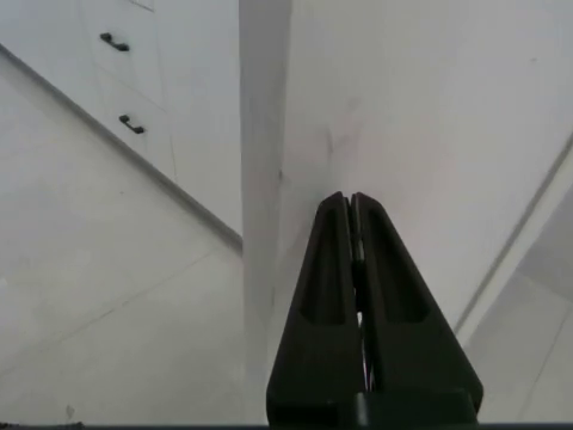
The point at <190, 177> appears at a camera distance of 41.8 in.
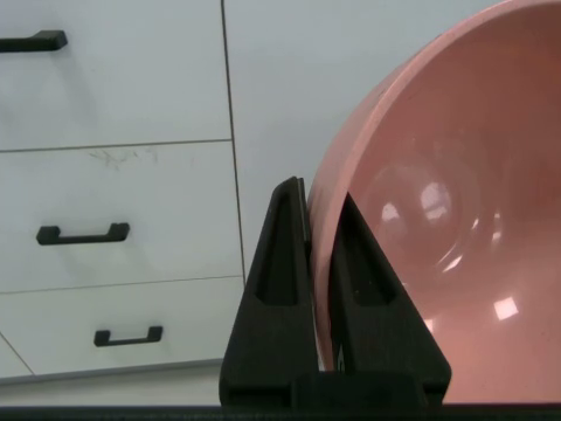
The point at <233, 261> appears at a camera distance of 20.8 in.
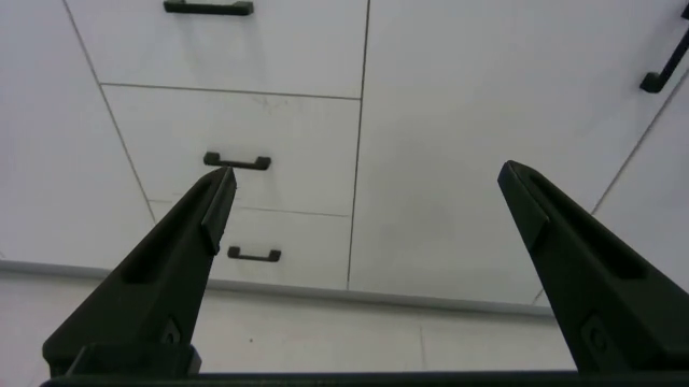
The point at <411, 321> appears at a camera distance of 32.2 in.
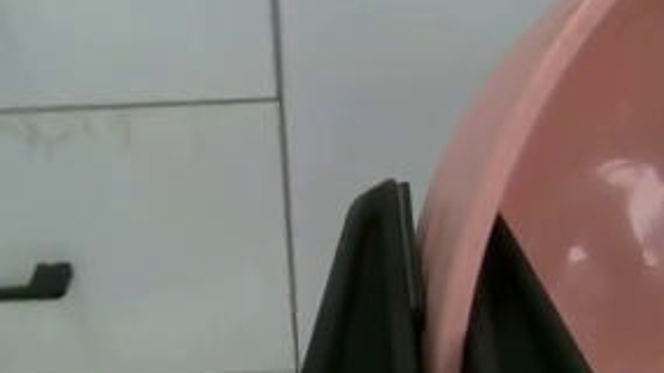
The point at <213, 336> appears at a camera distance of 20.5 in.
